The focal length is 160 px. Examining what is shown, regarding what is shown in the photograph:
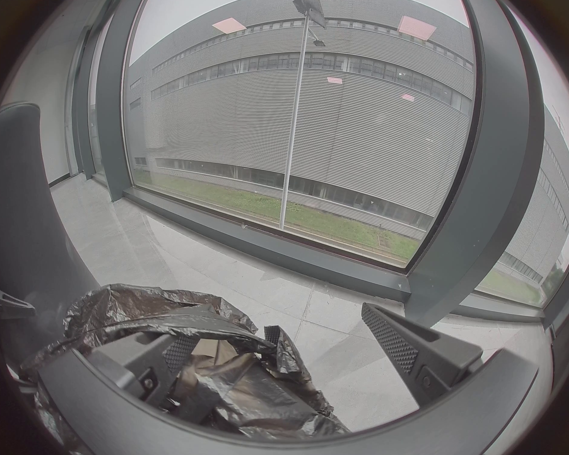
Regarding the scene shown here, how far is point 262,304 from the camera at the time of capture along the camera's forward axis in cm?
32.3

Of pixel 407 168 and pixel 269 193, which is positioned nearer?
pixel 407 168

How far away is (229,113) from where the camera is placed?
0.358 m

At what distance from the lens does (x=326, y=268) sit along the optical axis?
37.4 centimetres

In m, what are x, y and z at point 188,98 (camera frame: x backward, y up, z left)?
(-0.364, 0.419, 0.313)

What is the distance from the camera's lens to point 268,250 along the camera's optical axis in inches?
16.22

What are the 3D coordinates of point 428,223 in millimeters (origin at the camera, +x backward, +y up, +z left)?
(-307, 10, -363)

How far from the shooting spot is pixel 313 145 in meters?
0.336

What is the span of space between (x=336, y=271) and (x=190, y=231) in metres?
0.487

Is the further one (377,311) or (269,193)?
(269,193)

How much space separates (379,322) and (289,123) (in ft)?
1.305

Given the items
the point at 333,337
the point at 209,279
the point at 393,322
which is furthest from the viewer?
the point at 209,279

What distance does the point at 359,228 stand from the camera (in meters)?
0.387

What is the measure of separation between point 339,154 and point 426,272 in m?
0.352

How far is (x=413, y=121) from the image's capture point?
227 mm

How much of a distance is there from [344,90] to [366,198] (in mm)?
251

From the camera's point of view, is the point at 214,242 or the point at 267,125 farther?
the point at 214,242

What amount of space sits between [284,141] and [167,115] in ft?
1.590

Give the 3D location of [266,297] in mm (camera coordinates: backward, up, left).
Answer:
(-340, -160, 41)

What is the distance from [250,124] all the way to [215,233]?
1.081 feet

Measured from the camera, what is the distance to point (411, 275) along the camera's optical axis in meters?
0.345

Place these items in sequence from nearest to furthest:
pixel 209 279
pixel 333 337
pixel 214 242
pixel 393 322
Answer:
pixel 393 322, pixel 333 337, pixel 209 279, pixel 214 242

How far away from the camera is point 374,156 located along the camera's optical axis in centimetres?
29.8
